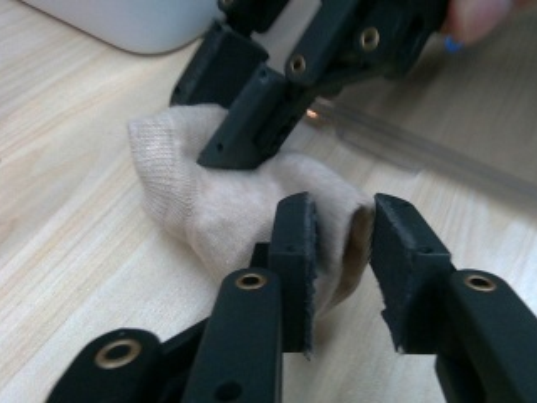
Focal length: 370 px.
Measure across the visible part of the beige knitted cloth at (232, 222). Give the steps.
Physical size ≈ 3.7 cm
Endpoints: (208, 269), (266, 161)
Size in pixels = √((266 − 208)² + (269 − 161)²) = 123 px
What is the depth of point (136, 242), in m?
0.139
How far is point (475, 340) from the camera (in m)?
0.058
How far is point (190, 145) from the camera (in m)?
0.102
